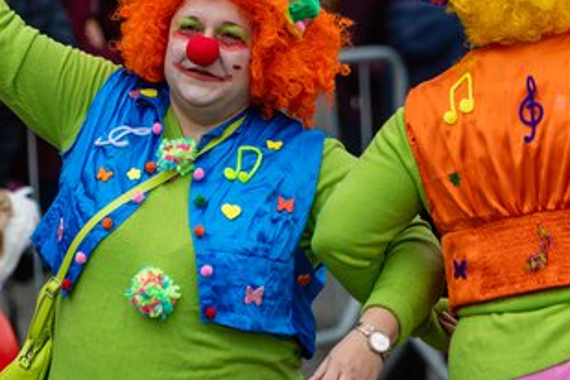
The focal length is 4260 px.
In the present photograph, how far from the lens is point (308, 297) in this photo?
29.1ft

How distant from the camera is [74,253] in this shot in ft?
28.4

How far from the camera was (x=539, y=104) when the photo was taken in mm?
7967

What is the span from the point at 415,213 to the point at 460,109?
34 centimetres

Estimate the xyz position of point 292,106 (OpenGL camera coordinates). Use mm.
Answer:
(15, 174, -8813)

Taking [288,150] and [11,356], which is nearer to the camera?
[288,150]

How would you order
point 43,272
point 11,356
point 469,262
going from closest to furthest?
1. point 469,262
2. point 11,356
3. point 43,272

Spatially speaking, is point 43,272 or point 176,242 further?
point 43,272

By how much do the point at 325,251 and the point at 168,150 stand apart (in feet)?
1.64

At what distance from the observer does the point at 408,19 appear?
16.1 meters

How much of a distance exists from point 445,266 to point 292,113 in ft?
2.19

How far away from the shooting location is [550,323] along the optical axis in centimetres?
792

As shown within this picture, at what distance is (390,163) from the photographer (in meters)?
8.21

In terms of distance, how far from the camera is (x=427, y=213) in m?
8.50

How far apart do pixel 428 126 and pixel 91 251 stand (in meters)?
0.88

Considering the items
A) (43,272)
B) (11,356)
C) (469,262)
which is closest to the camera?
(469,262)

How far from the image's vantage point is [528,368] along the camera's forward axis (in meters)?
7.91

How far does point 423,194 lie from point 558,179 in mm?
419

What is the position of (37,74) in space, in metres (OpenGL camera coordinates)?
(-0.52, 0.24, -8.98)

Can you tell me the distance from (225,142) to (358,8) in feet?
27.3

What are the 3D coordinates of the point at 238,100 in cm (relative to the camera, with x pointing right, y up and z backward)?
(-10, 18, -877)

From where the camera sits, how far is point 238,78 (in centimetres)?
868
